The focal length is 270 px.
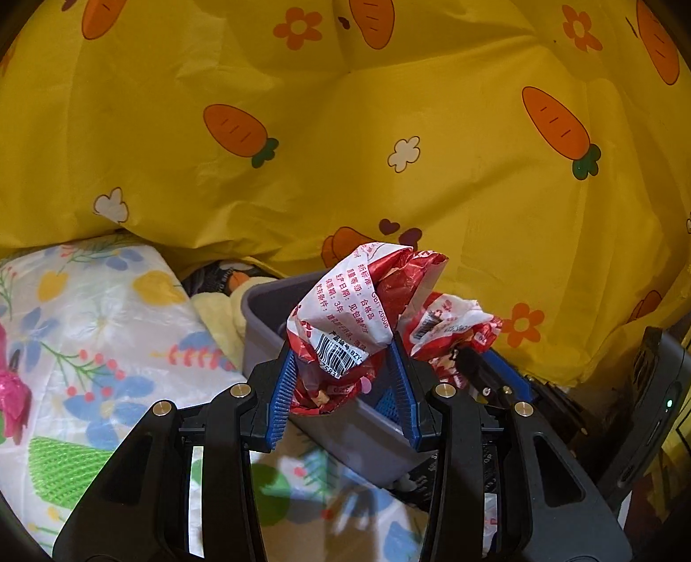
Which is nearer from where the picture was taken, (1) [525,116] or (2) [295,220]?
(1) [525,116]

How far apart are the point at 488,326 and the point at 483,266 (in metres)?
0.280

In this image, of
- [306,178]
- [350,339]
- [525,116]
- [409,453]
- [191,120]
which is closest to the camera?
[350,339]

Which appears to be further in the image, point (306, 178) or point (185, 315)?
point (306, 178)

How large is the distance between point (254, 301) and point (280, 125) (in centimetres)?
36.2

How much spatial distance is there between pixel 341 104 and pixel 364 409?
516 mm

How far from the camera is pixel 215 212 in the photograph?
0.461 m

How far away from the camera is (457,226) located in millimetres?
416

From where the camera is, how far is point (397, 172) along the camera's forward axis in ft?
1.391

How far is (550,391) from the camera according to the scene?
0.473 feet

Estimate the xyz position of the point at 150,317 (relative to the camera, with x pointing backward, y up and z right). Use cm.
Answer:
(-25.5, -4.5, -22.9)

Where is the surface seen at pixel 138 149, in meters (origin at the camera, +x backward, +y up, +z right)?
(-0.274, 0.191, -0.304)

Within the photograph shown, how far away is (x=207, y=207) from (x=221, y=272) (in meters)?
0.141

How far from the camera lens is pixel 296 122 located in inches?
17.72

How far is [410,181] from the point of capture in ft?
1.363

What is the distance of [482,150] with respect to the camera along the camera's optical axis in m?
0.346

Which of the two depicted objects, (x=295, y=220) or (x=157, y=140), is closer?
(x=157, y=140)

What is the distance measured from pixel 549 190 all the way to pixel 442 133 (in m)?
0.196

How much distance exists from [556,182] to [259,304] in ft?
1.458

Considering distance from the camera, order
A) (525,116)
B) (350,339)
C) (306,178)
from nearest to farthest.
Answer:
1. (350,339)
2. (525,116)
3. (306,178)

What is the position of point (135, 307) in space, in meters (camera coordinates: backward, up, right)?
(-0.252, -0.033, -0.253)

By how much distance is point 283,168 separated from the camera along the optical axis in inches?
19.86

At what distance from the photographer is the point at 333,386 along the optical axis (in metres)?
0.112
